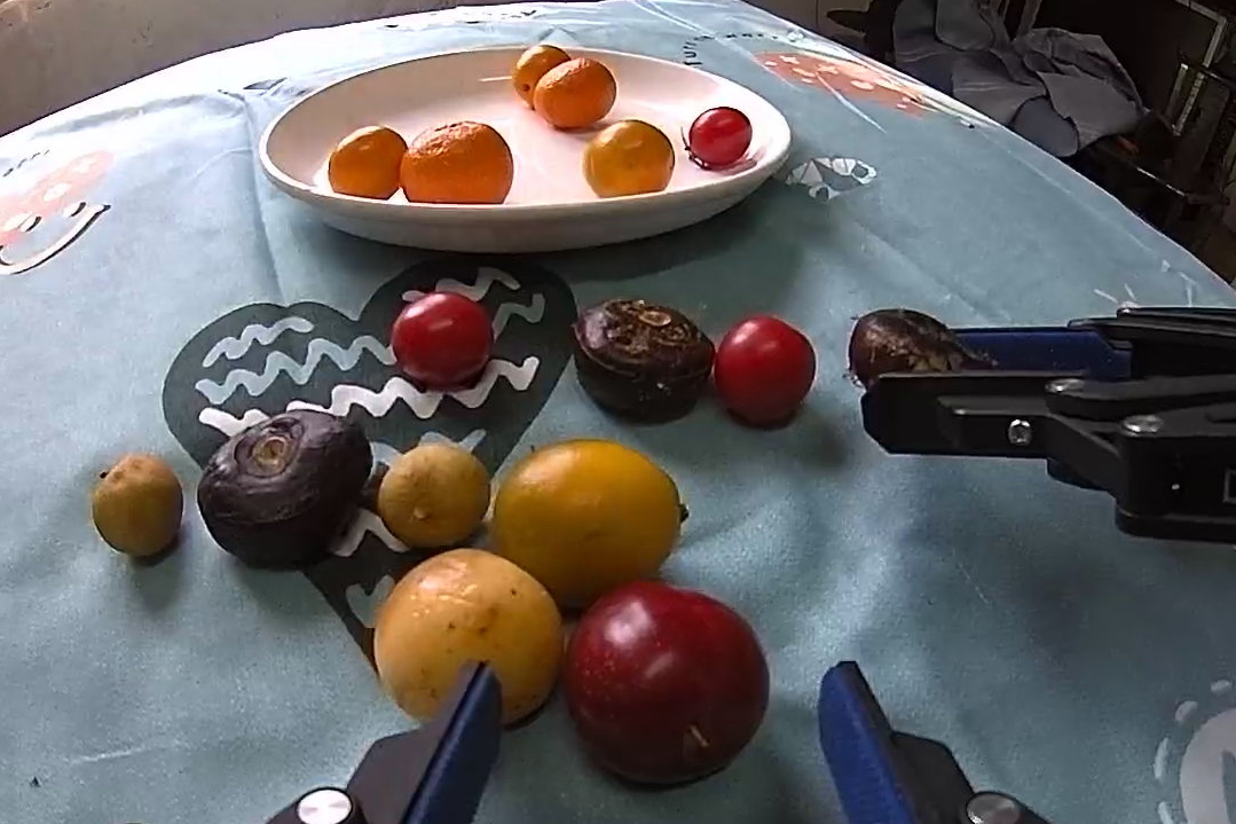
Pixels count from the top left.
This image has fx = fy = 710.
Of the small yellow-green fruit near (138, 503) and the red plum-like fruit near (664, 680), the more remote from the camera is the small yellow-green fruit.
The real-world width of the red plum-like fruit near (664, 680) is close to 3.7 cm.
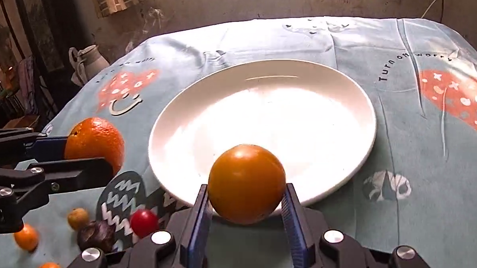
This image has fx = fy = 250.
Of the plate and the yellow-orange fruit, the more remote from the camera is the plate.
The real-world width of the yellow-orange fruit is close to 3.5 cm.
